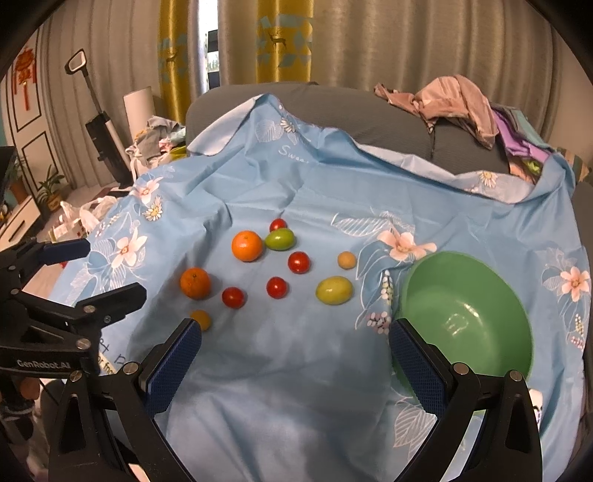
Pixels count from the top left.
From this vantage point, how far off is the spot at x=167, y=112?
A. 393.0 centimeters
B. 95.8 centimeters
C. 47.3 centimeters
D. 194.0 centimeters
B. 95.8 centimeters

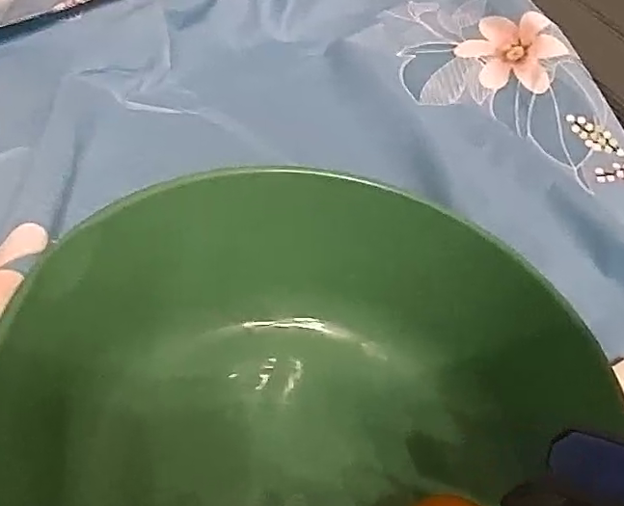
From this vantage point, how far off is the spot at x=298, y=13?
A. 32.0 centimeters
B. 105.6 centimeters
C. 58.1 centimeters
C. 58.1 centimeters

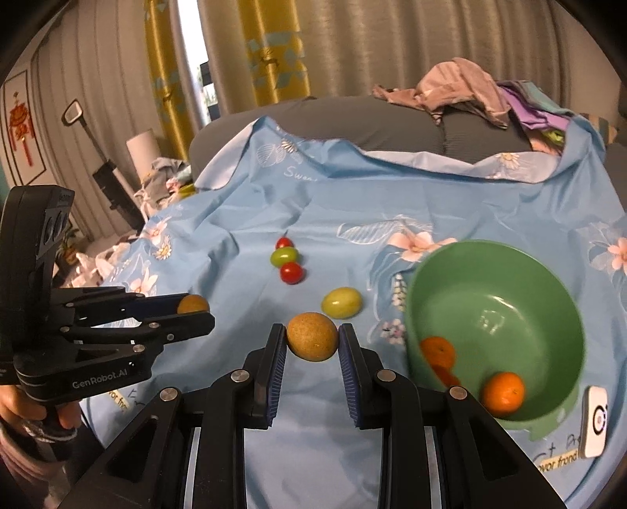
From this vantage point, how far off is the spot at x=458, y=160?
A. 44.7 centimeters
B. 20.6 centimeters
A. 44.7 centimeters

